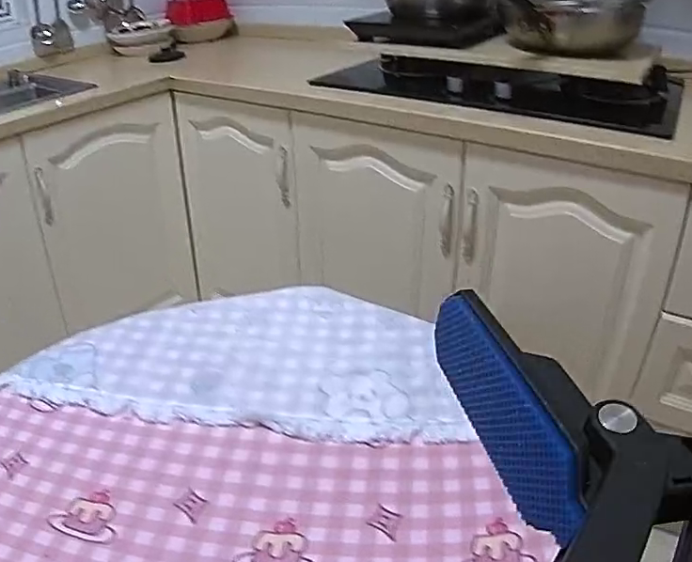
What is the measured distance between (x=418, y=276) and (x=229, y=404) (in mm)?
709

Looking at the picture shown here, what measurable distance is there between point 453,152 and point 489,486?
681mm

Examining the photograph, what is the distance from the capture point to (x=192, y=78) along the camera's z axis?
4.400 ft

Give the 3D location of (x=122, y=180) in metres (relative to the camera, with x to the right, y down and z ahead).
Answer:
(-0.553, -0.241, 1.353)

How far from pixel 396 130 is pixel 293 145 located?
26.7cm

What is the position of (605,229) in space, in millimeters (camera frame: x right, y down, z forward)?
(426, -58, 884)

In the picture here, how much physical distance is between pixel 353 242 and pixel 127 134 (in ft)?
2.037

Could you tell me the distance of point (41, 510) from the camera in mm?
390

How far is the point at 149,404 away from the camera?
506 millimetres

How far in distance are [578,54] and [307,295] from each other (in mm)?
698

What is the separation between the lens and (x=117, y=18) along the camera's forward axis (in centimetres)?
171.1

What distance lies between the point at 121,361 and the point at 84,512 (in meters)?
0.193

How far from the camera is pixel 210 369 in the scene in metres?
0.555

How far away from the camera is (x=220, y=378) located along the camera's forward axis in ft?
1.789

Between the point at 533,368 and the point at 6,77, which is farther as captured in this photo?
the point at 6,77

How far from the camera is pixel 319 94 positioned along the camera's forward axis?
3.675ft

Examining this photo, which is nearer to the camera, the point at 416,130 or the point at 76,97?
the point at 416,130

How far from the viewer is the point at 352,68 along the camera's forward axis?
1.283 m

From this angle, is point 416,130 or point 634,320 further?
point 416,130

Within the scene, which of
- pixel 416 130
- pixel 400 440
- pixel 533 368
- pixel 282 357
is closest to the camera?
pixel 533 368

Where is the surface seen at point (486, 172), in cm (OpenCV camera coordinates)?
(24.6, -17.5, 97.4)

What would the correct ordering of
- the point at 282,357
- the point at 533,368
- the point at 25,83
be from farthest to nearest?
the point at 25,83
the point at 282,357
the point at 533,368

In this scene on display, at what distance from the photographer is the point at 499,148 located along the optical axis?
937 mm
